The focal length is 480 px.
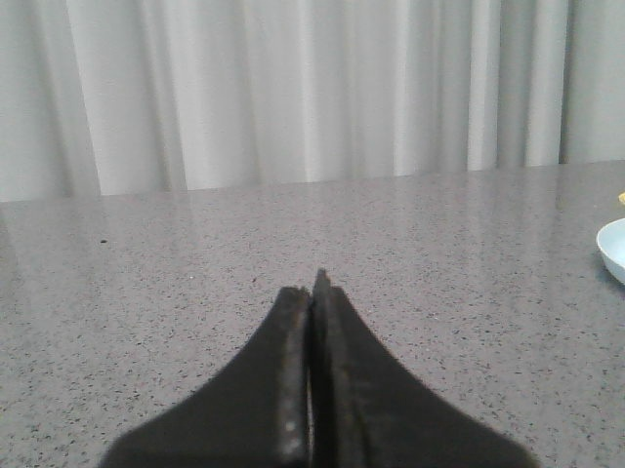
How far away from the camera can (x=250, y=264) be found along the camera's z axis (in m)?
0.43

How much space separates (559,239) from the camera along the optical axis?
1.428 feet

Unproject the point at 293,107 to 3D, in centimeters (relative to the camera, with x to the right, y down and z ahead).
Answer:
(-2.9, -15.1, 69.0)

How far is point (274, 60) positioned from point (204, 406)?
65.5cm

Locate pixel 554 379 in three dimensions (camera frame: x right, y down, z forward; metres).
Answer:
(0.127, 0.089, 0.255)

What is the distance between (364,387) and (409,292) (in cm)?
29.9

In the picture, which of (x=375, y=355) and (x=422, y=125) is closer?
(x=375, y=355)

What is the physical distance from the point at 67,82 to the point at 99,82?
0.169ft

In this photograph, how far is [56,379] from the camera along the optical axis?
0.29 metres

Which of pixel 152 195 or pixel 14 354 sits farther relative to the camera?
pixel 152 195

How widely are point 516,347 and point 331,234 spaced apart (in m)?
0.24

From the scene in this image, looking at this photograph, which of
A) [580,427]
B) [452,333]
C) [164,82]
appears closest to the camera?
[580,427]

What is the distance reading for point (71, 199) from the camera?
73.1 cm

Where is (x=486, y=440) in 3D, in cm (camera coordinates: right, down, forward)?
(2.2, 2.8, 6.0)

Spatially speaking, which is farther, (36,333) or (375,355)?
(36,333)

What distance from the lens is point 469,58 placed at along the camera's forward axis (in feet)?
2.22

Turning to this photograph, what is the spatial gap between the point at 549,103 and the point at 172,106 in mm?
537

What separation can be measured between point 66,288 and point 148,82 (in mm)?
367

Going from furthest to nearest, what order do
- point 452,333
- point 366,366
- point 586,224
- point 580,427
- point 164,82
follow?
point 164,82 → point 586,224 → point 452,333 → point 580,427 → point 366,366

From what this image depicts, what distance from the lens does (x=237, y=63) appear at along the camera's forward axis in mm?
676

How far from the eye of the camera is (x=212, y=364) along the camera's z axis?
0.959 feet

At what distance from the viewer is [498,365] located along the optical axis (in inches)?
10.65

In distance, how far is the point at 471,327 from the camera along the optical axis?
30.9cm
